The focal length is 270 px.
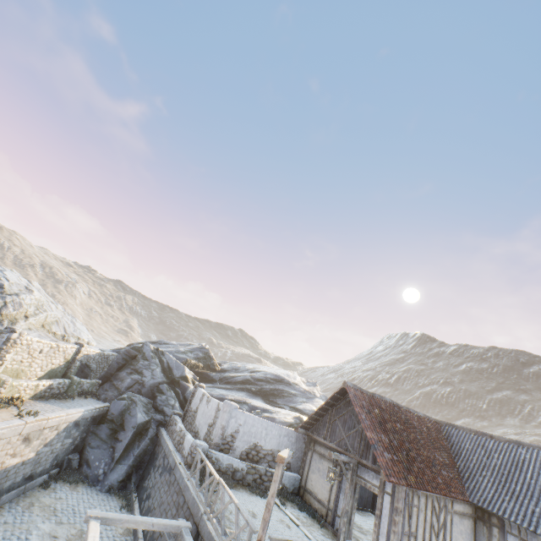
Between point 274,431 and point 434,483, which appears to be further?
point 274,431

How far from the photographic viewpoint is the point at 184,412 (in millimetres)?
18906

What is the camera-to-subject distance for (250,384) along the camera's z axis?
28.8 metres

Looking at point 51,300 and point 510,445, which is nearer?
point 510,445

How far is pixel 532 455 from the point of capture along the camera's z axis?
12.4 meters

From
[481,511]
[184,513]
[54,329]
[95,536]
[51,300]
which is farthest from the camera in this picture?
[51,300]

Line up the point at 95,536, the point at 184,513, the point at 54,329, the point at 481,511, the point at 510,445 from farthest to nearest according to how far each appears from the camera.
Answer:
the point at 54,329 → the point at 510,445 → the point at 481,511 → the point at 184,513 → the point at 95,536

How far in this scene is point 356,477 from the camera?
11828mm

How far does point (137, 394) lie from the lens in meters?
19.6

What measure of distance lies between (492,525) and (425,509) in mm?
3758

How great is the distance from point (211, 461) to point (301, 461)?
4.98 meters

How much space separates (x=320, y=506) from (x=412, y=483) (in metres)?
4.71

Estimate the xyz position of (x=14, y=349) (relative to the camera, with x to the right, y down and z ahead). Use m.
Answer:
(-12.73, 3.94, 13.47)

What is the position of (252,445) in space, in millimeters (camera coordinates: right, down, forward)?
(-964, 9306, 14352)

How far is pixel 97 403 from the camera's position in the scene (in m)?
18.5

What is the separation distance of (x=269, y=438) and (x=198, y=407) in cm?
551

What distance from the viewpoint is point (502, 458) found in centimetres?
1281

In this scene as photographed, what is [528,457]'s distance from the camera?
12297mm

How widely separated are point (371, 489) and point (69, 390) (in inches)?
730

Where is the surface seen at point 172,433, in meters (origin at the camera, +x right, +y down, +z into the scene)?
(-5.99, 9.99, 16.61)

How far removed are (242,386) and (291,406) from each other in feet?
17.4

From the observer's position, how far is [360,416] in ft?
39.4
